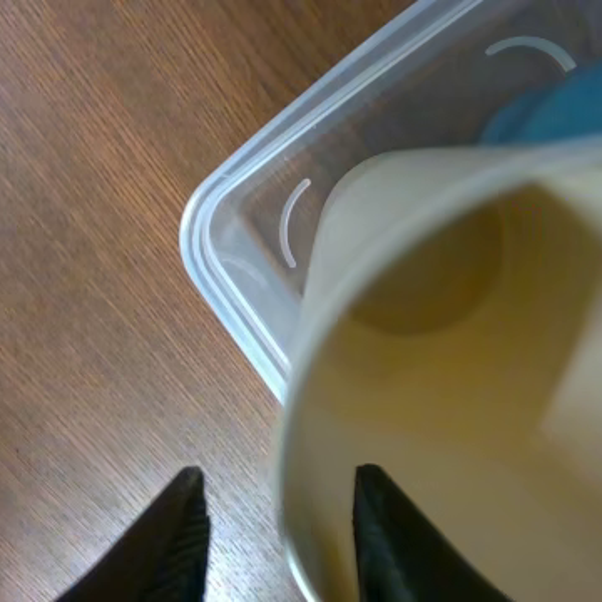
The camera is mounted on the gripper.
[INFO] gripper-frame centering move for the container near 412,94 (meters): right 0.054 / up 0.050
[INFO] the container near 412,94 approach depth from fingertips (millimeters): 176
